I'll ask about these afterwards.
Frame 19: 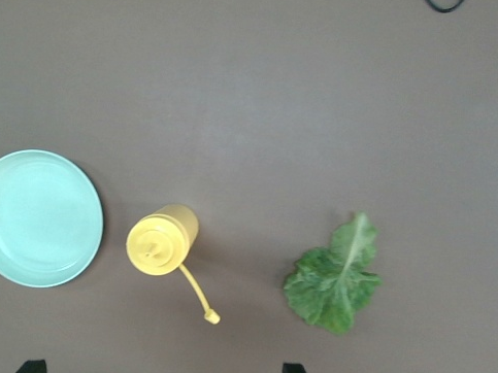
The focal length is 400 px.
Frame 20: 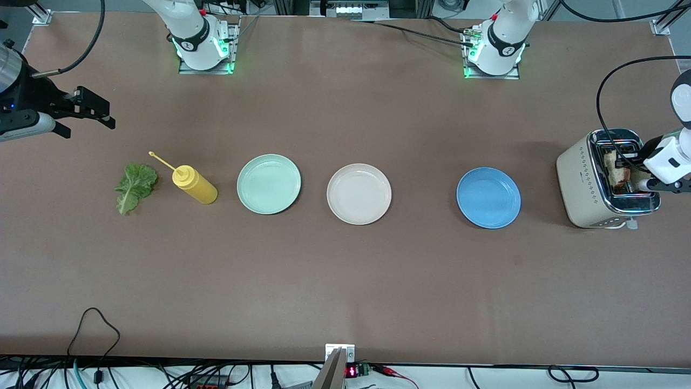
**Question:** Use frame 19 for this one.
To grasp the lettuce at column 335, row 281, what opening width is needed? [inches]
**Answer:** 4.2

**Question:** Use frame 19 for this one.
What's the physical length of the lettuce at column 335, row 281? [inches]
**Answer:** 6.1

